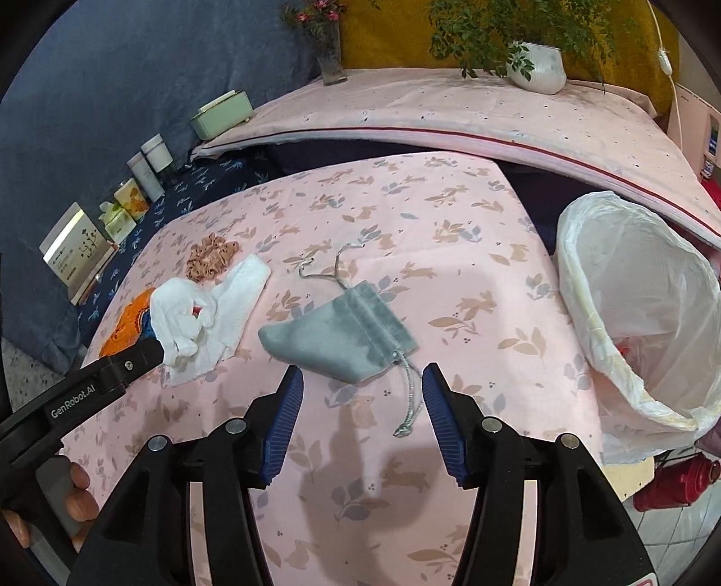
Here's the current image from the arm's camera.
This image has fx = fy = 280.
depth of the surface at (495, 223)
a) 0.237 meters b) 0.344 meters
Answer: a
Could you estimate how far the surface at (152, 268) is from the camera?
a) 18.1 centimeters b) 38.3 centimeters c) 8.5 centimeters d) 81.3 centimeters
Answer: b
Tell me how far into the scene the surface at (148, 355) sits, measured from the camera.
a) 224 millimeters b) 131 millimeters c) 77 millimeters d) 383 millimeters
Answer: b
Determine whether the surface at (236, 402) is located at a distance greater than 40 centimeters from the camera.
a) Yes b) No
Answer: b
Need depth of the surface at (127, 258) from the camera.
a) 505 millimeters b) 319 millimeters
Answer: a
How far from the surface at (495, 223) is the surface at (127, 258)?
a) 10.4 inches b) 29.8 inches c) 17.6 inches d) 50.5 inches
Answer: b
